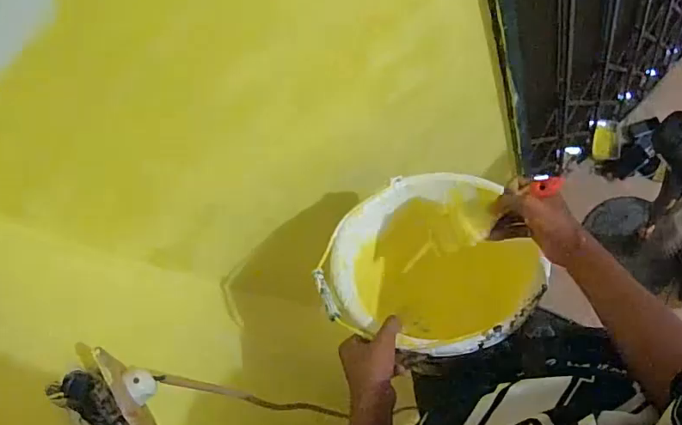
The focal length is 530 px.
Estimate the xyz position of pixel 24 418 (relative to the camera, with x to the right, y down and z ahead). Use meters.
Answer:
(-0.250, 0.162, 0.338)

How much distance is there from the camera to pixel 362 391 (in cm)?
53.3

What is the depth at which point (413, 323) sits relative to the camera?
0.827 meters

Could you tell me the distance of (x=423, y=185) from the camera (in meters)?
0.760

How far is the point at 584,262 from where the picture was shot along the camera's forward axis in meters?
0.540

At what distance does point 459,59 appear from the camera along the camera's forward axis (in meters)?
0.833

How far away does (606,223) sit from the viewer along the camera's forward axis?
5.323ft

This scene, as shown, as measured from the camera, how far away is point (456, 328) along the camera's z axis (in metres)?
0.827

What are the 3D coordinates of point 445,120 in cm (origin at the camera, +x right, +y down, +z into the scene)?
(19.8, -17.5, 97.9)

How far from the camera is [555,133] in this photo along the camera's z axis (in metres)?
1.445

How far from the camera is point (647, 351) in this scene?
441 millimetres

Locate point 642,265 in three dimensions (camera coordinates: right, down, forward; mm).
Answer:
(1003, 184, 1553)
